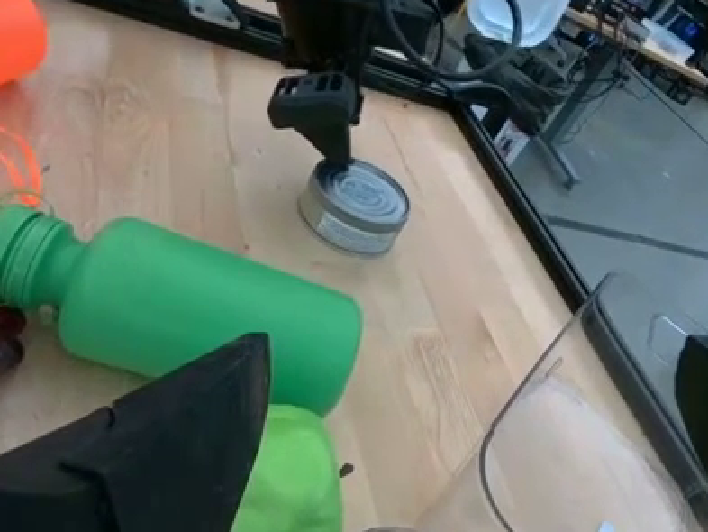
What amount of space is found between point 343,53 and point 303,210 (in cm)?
12.2

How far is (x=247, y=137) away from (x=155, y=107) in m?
0.076

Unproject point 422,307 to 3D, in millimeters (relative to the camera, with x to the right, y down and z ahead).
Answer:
(54, 32, 448)

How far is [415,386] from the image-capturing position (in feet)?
1.270

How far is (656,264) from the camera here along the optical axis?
9.008 ft

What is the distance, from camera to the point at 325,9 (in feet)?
1.308

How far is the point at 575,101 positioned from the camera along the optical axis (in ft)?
9.780

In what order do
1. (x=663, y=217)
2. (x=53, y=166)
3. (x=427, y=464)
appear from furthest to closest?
(x=663, y=217) → (x=53, y=166) → (x=427, y=464)

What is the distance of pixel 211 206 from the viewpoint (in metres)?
0.435

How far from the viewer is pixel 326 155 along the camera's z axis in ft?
1.455

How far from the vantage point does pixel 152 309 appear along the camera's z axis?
0.912 feet

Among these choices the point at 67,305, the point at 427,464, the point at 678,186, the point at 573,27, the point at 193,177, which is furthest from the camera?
the point at 678,186

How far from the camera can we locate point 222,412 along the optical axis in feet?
0.287

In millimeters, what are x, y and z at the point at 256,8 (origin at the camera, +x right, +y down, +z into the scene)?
(-114, -306, 699)

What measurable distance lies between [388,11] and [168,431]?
0.326m

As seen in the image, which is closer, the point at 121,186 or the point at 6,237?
the point at 6,237

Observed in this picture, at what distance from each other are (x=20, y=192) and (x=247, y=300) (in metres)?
0.181

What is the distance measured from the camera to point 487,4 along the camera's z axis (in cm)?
207.4

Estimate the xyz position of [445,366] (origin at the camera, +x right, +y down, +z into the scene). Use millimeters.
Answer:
(66, 72, 411)

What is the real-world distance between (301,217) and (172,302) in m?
0.200

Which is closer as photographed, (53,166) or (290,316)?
(290,316)

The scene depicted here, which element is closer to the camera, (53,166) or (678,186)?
(53,166)

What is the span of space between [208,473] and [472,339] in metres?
0.378
